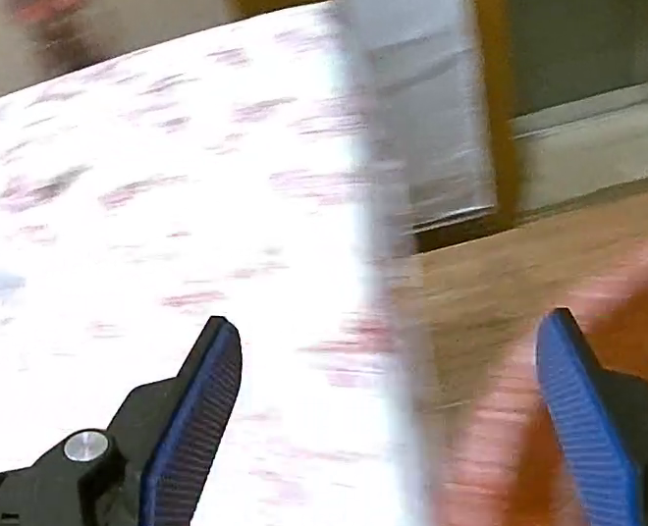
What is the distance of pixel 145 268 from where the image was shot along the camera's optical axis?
0.307 meters

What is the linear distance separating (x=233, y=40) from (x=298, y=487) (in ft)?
1.234

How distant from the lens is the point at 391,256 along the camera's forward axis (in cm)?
29.8

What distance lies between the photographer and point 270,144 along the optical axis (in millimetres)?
356

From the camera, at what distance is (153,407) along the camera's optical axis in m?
0.094

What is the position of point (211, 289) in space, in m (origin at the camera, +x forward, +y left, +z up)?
(0.286, 0.053, -0.013)

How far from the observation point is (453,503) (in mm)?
197

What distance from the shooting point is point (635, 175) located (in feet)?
4.096

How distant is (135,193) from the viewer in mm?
355

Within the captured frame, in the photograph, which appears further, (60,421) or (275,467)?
(60,421)

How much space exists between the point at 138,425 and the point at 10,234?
322mm

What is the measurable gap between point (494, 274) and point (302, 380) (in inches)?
40.18

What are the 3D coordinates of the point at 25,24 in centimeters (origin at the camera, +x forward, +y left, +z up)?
(54.1, 31.8, 23.3)

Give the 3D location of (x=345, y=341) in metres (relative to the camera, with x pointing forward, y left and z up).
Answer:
(0.248, -0.008, -0.032)

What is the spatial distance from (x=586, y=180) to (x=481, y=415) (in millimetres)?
1214

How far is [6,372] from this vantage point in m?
0.277

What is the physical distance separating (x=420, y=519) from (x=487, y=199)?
3.527ft

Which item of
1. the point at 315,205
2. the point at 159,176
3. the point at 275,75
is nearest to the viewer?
the point at 315,205

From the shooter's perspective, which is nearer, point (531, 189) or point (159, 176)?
point (159, 176)

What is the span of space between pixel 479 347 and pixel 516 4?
74.2 cm

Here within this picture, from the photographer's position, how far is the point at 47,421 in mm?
252

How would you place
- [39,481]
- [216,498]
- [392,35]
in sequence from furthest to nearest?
[392,35] → [216,498] → [39,481]

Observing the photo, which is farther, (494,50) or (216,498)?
(494,50)
